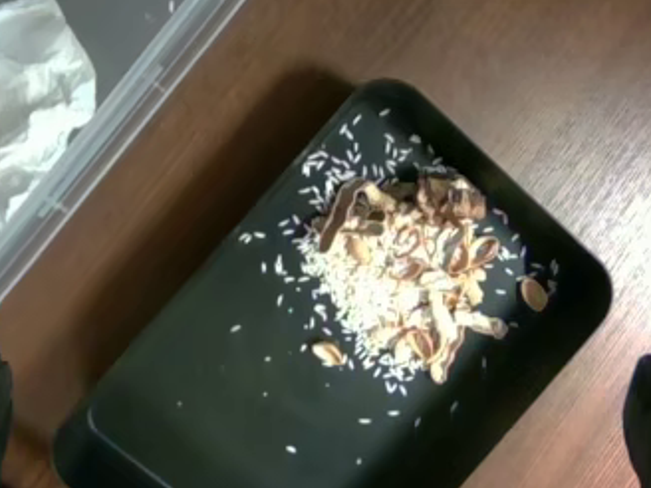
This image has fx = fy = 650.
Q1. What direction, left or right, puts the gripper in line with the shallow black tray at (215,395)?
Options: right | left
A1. left

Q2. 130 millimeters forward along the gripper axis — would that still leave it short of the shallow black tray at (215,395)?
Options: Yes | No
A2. Yes

